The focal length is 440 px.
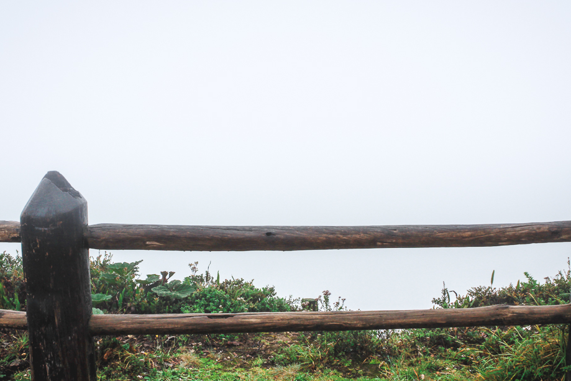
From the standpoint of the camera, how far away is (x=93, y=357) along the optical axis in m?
2.47

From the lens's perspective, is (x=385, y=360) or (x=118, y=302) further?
(x=118, y=302)

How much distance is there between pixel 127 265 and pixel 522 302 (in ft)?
13.7

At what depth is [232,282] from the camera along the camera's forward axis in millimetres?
5299

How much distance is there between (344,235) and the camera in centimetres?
244

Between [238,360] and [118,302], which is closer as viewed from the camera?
[238,360]

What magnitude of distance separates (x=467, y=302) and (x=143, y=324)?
3.46 m

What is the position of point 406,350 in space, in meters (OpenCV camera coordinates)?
(1.00, 1.34, 3.59)

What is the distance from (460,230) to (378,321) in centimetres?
71

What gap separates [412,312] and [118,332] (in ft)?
5.54

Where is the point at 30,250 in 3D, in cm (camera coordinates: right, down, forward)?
(-131, 31, 226)

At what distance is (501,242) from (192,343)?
2.66 meters

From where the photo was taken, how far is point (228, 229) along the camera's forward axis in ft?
7.99

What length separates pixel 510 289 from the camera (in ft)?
15.5

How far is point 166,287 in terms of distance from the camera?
447 centimetres

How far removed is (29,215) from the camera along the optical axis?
223cm

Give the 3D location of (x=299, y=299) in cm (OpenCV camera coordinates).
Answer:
(16, 125, 496)

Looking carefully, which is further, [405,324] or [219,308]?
[219,308]

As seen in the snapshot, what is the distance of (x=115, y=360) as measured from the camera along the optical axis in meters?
3.22

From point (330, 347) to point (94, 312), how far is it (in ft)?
6.14

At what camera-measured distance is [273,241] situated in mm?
2419

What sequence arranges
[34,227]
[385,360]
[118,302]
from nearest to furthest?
[34,227]
[385,360]
[118,302]

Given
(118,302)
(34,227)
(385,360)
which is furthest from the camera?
(118,302)
